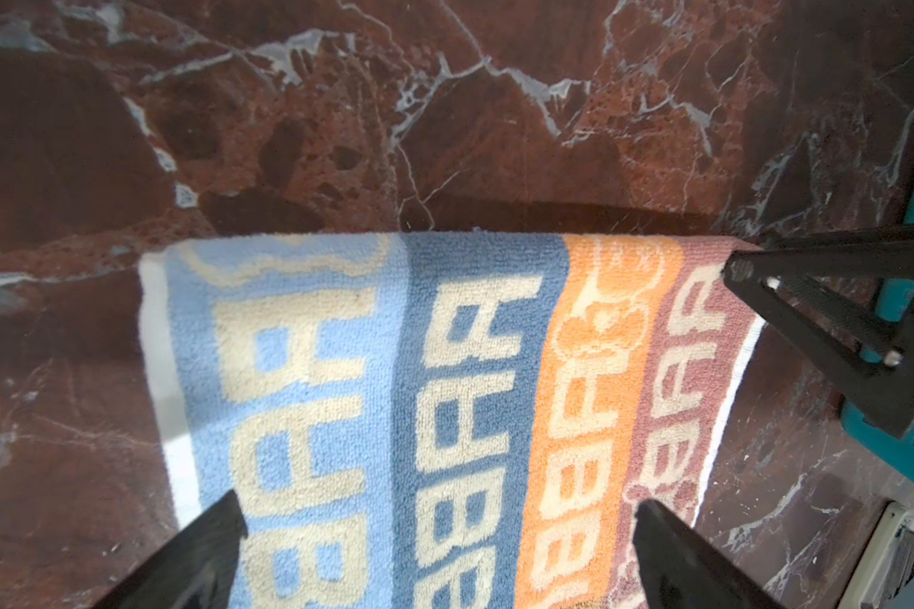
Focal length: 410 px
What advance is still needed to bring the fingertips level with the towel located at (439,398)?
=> 5.5 centimetres
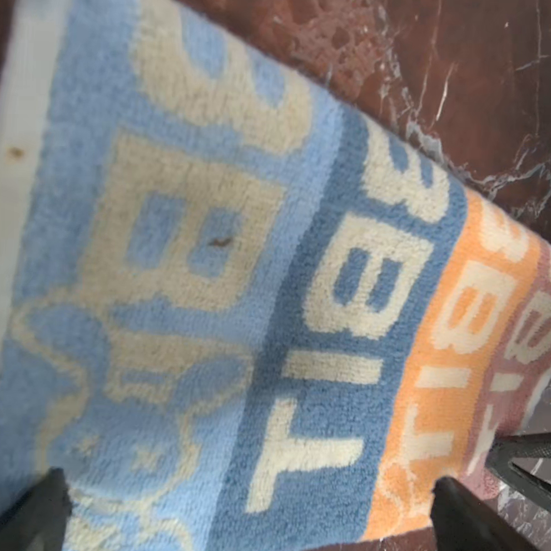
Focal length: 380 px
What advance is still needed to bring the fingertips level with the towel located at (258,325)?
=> 2.9 centimetres
